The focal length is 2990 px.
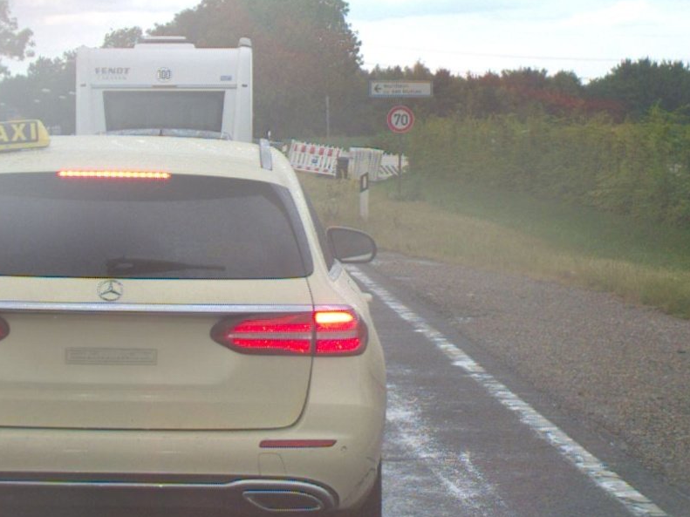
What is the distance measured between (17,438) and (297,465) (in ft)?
2.85

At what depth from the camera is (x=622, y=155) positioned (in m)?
54.6

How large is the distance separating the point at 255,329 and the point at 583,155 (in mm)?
51288

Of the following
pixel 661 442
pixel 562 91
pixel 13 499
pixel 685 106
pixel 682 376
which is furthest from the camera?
pixel 562 91

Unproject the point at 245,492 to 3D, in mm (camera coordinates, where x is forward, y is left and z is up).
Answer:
(9141, 303, -709)

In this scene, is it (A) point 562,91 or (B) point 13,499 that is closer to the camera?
(B) point 13,499

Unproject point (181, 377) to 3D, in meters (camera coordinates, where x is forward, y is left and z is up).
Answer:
(9.21, 0.50, -0.36)

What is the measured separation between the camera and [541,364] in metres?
19.9

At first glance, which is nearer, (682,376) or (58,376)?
(58,376)

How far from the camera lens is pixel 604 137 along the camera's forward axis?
56.1 meters

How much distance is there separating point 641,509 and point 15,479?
3762mm

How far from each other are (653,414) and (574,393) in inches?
44.4

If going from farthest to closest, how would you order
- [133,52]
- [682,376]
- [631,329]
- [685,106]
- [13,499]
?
[685,106] > [133,52] > [631,329] > [682,376] > [13,499]

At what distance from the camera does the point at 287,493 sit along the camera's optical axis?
30.0 ft

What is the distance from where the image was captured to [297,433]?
9239 millimetres

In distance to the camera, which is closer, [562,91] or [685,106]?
[685,106]

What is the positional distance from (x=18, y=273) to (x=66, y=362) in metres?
0.31

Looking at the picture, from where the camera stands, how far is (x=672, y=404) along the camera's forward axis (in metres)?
17.5

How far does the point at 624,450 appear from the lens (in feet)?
47.6

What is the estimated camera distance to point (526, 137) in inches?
2718

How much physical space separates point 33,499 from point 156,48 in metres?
29.3

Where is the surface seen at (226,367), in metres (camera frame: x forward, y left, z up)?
(9.20, 0.37, -0.33)

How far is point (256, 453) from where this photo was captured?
30.1 ft
